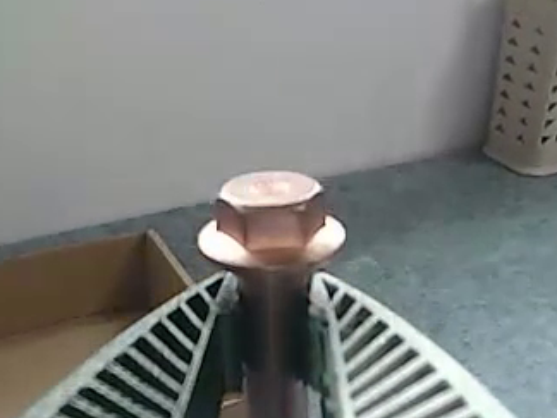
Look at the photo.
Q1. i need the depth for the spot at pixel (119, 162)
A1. The camera's distance to the spot at pixel (119, 162) comes out to 547 millimeters.

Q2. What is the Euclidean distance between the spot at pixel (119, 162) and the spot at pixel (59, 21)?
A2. The spot at pixel (119, 162) and the spot at pixel (59, 21) are 109 millimeters apart.

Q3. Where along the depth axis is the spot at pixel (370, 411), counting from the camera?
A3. The spot at pixel (370, 411) sits 92 millimeters from the camera.

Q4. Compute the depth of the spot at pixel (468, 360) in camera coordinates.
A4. In this image, the depth of the spot at pixel (468, 360) is roughly 452 millimeters.

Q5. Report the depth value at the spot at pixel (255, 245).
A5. From the lens, the spot at pixel (255, 245) is about 113 millimeters away.

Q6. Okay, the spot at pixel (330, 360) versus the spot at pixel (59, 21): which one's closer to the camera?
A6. In this photo, of the spot at pixel (330, 360) and the spot at pixel (59, 21), the one closer to the camera is the spot at pixel (330, 360).

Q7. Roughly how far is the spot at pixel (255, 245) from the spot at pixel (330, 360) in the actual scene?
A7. The spot at pixel (255, 245) and the spot at pixel (330, 360) sit about 21 millimeters from each other.

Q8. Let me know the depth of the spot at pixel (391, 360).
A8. The range from the camera to the spot at pixel (391, 360) is 99 millimeters.

